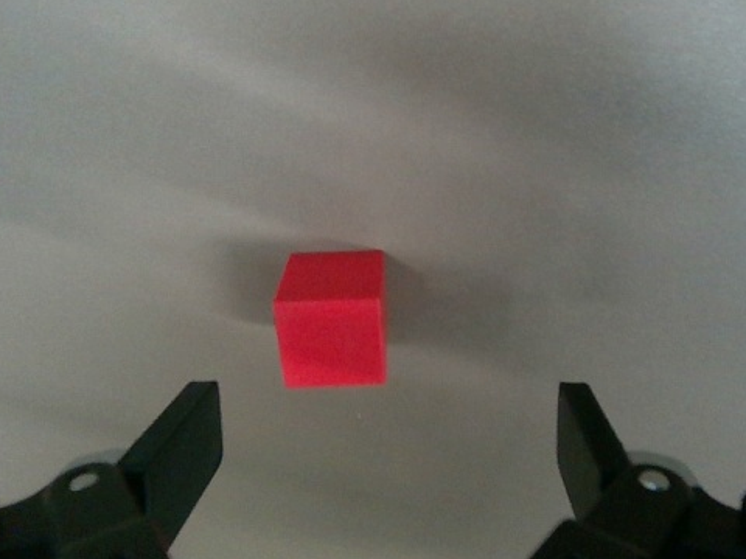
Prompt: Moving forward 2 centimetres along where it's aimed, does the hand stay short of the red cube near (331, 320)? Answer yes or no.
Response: yes

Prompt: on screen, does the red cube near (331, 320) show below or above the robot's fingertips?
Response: above

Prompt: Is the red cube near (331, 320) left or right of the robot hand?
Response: left

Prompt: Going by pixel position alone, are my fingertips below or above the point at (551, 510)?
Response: above

